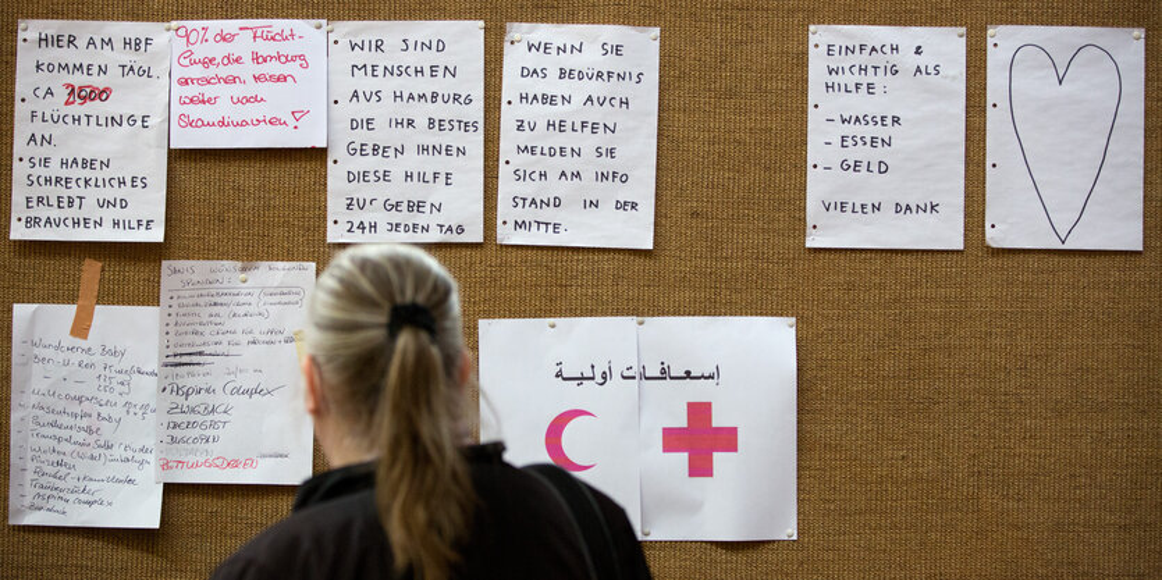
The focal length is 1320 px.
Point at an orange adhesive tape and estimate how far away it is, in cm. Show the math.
Pixel: (86, 299)
Endpoints: (80, 338), (93, 260)
Size in pixels = sqrt((93 - 80)^2 + (338 - 260)^2) = 79 px
Actual size ≈ 10.8 cm
Depth = focal length * actual size / size in pixels = 1320 * 10.8 / 79 = 180.5 cm
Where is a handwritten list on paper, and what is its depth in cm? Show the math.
Pixel: (578, 135)
Endpoints: (575, 244), (581, 27)
Size in pixels = sqrt((581 - 575)^2 + (244 - 27)^2) = 217 px
Actual size ≈ 29.5 cm
Depth = focal length * actual size / size in pixels = 1320 * 29.5 / 217 = 179.4 cm
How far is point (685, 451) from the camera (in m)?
1.780
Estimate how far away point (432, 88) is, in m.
1.792
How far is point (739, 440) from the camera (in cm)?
178.1
